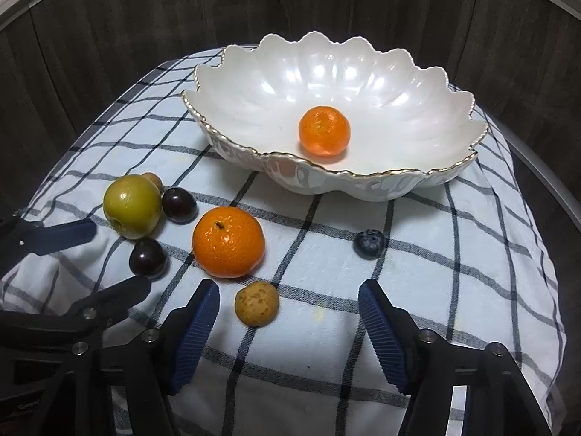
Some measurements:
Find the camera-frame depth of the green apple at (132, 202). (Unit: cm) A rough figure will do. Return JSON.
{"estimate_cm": 16}
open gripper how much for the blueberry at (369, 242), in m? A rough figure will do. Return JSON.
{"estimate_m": 0.02}
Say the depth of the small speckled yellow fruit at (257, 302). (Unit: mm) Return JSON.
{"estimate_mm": 134}
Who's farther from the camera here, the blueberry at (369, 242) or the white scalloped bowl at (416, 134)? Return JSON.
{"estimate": "white scalloped bowl"}
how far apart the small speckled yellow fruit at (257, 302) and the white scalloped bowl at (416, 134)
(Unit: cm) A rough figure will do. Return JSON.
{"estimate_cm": 23}
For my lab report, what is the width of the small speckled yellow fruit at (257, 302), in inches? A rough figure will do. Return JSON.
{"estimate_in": 1}
